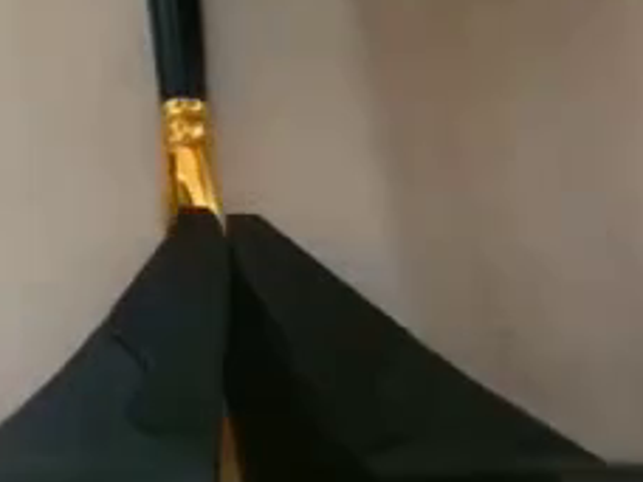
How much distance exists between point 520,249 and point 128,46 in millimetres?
49

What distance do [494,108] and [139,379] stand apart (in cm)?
5.6

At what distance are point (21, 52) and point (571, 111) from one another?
0.06 metres

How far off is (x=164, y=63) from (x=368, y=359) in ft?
0.16

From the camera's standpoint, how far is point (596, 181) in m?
0.10

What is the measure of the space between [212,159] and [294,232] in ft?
0.04

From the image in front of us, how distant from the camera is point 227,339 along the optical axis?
0.09 metres

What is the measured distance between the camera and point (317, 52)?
106 mm

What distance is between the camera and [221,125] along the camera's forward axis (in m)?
0.10

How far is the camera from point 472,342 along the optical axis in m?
0.10

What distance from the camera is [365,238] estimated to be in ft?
0.33

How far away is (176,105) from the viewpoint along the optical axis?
0.10 m

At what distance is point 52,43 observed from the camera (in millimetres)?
104

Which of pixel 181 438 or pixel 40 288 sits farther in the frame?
pixel 40 288

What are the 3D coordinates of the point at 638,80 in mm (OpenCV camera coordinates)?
(34, -18, 108)

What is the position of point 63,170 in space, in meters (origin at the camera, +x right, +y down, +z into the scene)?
(-0.029, -0.008, 0.101)

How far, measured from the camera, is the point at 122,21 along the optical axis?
10.5 centimetres

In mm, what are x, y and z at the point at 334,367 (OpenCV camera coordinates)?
(1, 10, 72)

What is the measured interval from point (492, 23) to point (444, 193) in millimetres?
21
